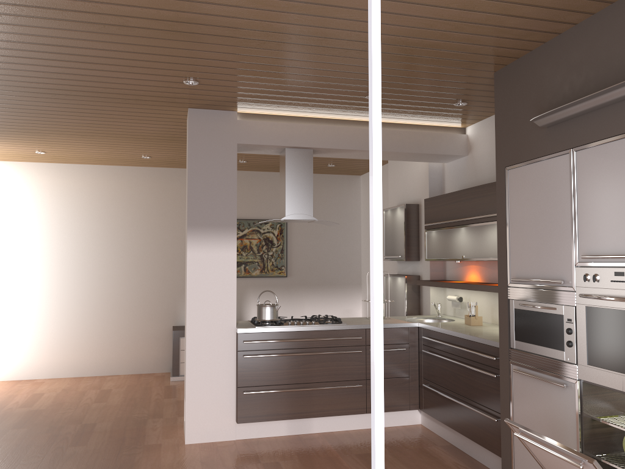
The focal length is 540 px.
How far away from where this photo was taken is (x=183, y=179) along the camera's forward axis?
23.8 feet

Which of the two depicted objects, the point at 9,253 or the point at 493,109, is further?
the point at 9,253

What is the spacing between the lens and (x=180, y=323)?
282 inches

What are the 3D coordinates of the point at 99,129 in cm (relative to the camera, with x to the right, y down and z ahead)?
(-202, -99, 514)

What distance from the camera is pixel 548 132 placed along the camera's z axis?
3.09 m

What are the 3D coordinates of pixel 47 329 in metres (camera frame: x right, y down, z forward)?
(-3.30, 1.18, 6.76)

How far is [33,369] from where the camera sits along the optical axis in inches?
264

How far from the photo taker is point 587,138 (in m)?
2.80

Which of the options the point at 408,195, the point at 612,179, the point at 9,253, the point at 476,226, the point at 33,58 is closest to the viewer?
the point at 612,179

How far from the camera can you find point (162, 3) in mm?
2634

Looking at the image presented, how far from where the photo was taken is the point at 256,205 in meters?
7.50

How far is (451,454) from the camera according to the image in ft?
13.3

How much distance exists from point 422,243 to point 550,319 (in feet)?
8.50

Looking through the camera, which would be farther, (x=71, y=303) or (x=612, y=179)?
(x=71, y=303)

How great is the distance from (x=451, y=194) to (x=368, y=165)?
2449 mm

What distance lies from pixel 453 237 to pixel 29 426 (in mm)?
4074

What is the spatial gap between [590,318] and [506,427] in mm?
1059

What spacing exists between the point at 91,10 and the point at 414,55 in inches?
72.1

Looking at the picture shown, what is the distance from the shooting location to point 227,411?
4389mm

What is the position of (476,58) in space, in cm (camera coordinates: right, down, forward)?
(102, -109, 337)

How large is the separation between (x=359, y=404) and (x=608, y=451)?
2.11 metres

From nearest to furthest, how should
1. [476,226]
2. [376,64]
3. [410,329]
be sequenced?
[376,64]
[476,226]
[410,329]

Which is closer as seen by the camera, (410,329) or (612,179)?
(612,179)
